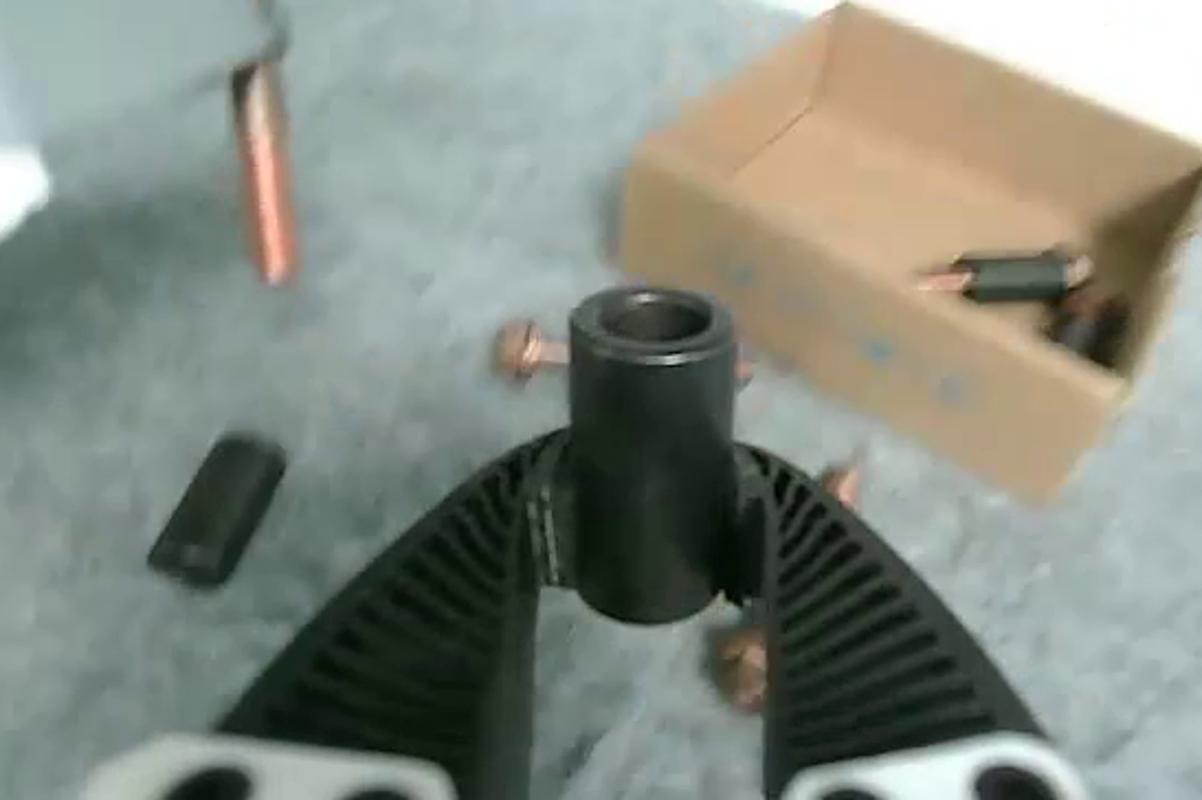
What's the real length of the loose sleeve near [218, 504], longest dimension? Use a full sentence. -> The span of the loose sleeve near [218, 504] along its longest direction is 0.037 metres.
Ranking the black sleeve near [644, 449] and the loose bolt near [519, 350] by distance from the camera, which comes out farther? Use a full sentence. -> Of the two, the black sleeve near [644, 449] and the loose bolt near [519, 350], the farther is the loose bolt.
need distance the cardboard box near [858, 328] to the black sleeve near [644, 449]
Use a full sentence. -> Taking depth into account, the cardboard box near [858, 328] and the black sleeve near [644, 449] are 0.176 metres apart.
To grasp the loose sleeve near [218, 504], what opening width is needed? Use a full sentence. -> Side to side, the width of the loose sleeve near [218, 504] is about 0.018 metres.
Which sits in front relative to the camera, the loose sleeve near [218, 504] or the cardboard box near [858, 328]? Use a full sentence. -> In this photo, of the loose sleeve near [218, 504] and the cardboard box near [858, 328], the one closer to the camera is the loose sleeve.
